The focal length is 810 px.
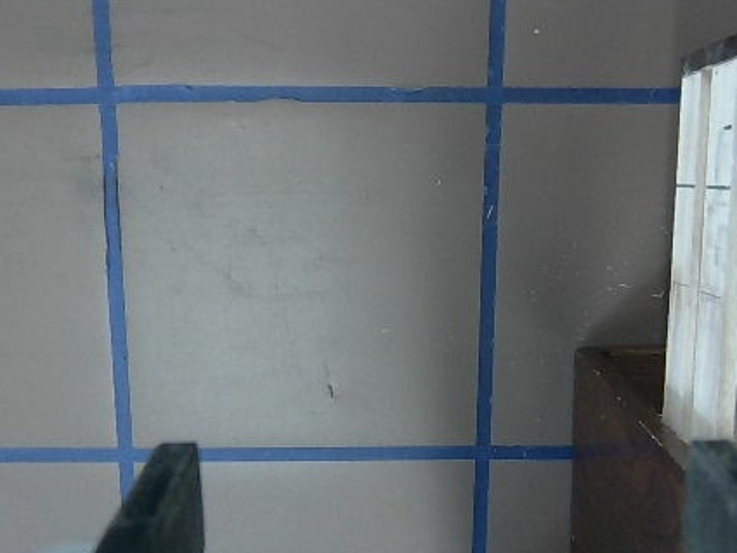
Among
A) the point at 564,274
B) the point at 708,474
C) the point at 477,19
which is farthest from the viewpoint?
the point at 564,274

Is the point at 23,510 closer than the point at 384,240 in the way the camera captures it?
No

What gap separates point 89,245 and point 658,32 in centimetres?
37.5

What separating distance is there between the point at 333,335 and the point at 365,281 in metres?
0.041

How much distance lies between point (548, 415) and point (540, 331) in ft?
0.188

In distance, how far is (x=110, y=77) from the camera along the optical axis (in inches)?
19.27

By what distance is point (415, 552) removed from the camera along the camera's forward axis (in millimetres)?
556

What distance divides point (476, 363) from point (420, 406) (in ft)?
0.152

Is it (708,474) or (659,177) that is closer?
(708,474)

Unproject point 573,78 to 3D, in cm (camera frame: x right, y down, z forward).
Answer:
(12.6, -12.1, 49.2)

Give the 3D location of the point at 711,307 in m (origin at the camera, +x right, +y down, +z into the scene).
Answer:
(0.152, 0.014, 0.356)

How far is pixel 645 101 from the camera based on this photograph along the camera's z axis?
0.495 metres

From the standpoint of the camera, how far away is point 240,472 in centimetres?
54.3

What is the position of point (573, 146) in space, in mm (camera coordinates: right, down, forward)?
(127, -81, 500)

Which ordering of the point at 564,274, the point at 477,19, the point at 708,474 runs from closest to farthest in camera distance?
the point at 708,474 → the point at 477,19 → the point at 564,274

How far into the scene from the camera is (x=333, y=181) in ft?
1.652

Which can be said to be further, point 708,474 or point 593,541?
point 593,541

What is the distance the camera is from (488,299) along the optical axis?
520mm

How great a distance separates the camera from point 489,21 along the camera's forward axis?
48.4cm

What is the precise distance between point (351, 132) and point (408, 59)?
0.184 ft

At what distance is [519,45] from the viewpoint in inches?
19.19

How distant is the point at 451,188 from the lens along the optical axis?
0.505 metres

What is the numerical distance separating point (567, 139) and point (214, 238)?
0.752 ft
